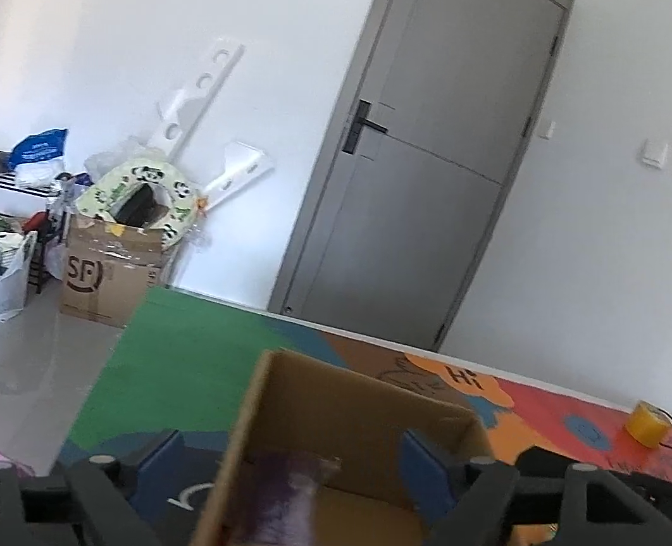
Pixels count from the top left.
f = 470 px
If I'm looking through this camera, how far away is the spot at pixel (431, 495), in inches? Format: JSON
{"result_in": 4.4}
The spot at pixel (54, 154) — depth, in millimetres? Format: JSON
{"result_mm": 1648}
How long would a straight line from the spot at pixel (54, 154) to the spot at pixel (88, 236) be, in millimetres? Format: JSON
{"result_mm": 473}
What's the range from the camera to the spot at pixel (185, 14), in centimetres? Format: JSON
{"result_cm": 160.1}
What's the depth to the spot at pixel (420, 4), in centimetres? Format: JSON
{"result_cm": 172.8}
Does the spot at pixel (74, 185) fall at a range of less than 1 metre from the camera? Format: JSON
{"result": false}
